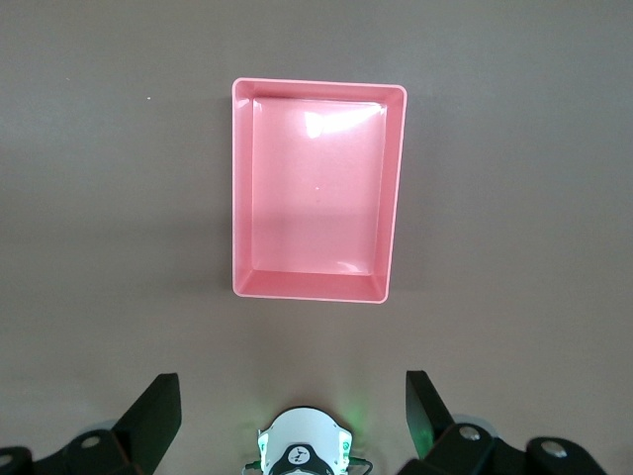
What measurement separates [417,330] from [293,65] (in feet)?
1.676

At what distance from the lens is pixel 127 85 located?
2.029 ft

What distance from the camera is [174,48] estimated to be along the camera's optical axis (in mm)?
603

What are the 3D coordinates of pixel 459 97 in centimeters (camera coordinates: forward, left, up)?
(61.2, -22.6, 22.8)

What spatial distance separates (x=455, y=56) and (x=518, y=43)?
99 mm

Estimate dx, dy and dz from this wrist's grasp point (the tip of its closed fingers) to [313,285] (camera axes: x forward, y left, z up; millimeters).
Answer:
(480, -1, -18)

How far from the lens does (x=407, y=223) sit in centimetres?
66.4

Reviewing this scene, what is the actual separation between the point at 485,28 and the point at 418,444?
64.3 cm

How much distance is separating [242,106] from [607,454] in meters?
0.967

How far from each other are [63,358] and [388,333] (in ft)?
2.085

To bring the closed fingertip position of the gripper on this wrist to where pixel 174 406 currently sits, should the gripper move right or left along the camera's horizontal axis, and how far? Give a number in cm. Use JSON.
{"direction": "left", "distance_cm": 4.5}

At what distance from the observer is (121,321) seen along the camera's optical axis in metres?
0.723

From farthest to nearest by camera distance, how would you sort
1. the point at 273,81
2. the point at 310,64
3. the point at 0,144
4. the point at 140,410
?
the point at 0,144
the point at 310,64
the point at 273,81
the point at 140,410

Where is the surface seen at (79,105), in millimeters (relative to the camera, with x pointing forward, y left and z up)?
(627, 396, 221)

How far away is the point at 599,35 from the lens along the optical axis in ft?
1.919

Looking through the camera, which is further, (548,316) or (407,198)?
(548,316)

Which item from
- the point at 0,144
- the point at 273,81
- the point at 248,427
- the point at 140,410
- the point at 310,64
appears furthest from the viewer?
the point at 248,427

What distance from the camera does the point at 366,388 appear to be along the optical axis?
74.7 centimetres

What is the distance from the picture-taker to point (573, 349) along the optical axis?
718mm

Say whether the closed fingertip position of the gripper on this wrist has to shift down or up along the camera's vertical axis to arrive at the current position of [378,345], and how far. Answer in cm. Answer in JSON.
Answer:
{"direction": "down", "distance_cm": 14.2}

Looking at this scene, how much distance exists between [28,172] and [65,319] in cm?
27.7

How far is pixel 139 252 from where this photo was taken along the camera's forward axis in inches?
27.10

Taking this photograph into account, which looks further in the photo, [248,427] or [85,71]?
[248,427]

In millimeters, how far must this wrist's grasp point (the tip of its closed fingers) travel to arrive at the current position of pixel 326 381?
622

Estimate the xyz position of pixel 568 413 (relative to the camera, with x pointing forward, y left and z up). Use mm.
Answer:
(752, -495, -346)

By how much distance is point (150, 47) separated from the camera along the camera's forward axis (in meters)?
0.604

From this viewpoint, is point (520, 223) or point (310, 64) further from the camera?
point (520, 223)
